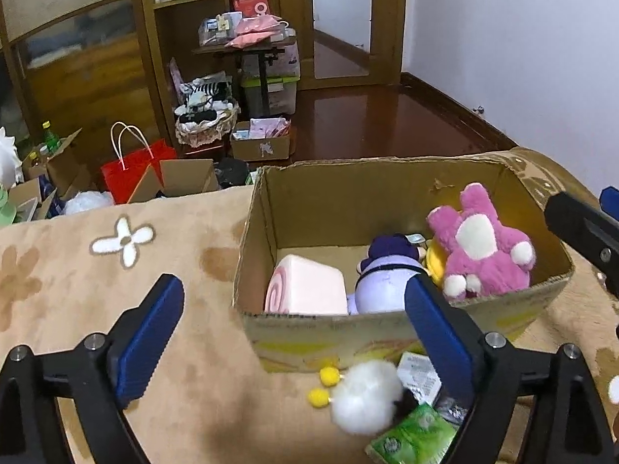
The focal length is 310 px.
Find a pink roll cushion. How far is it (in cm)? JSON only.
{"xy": [307, 287], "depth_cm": 22.0}
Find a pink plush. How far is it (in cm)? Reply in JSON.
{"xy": [482, 252], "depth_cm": 19.3}
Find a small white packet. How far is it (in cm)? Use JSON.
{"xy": [420, 375], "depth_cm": 19.1}
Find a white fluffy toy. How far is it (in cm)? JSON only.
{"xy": [366, 403], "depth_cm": 16.7}
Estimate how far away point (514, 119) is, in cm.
116.1
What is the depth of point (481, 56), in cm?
125.6
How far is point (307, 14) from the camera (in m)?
1.60
